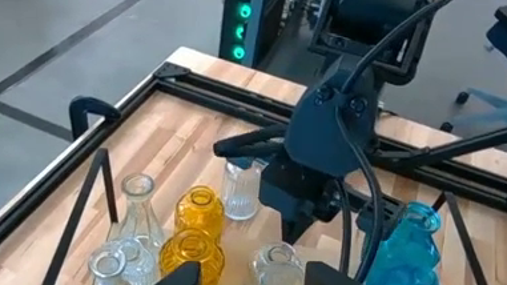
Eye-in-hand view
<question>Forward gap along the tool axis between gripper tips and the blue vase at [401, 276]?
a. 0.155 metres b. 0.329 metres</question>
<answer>b.</answer>
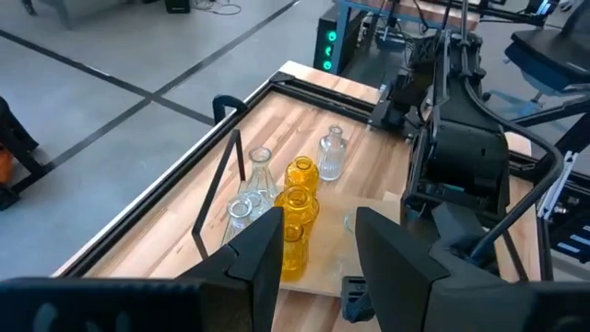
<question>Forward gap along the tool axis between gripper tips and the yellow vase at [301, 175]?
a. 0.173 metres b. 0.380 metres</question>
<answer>b.</answer>
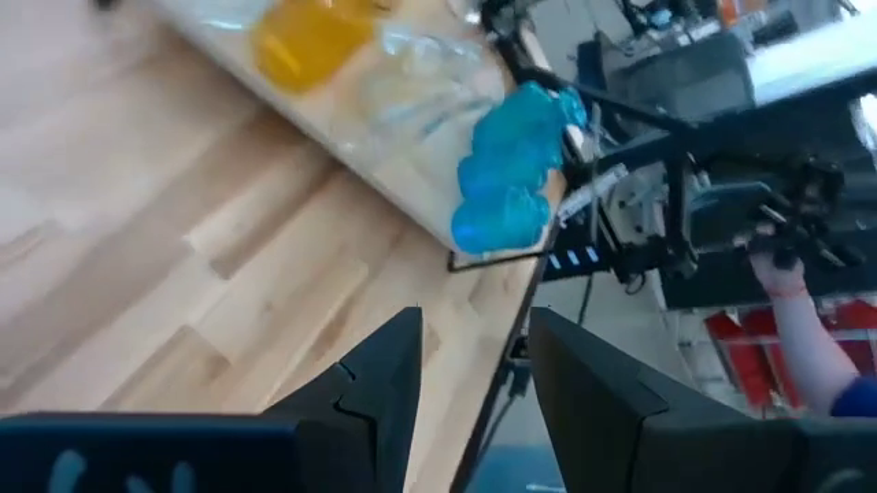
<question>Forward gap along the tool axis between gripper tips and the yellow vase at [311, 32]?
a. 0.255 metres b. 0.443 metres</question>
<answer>a.</answer>
